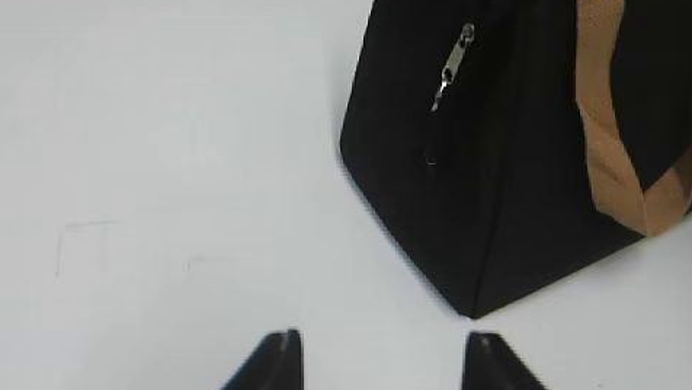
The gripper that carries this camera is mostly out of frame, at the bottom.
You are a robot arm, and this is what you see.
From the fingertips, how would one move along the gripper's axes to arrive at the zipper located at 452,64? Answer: Right: 0.033 meters / up: 0.014 meters / forward: 0.222 meters
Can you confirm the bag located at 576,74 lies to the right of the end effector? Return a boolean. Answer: True
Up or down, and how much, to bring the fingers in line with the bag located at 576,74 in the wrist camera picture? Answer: Up: 0.013 meters
